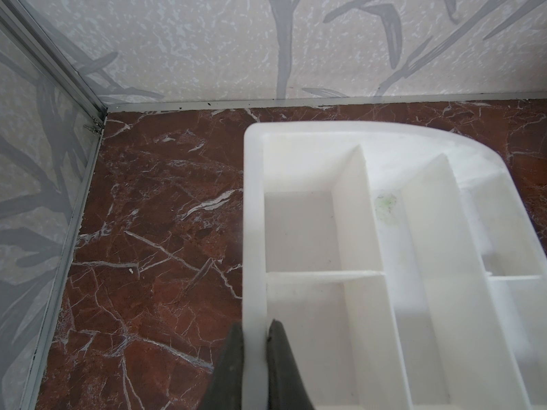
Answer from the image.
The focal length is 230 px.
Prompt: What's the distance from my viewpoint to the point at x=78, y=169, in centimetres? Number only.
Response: 43.0

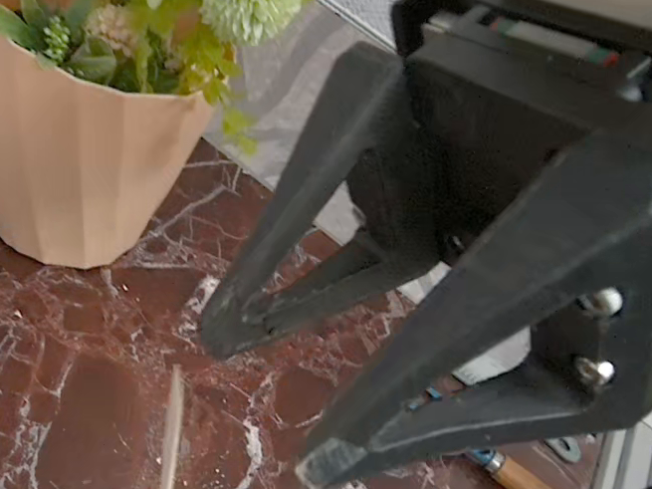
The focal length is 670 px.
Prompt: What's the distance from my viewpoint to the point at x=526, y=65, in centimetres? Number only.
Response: 16.7

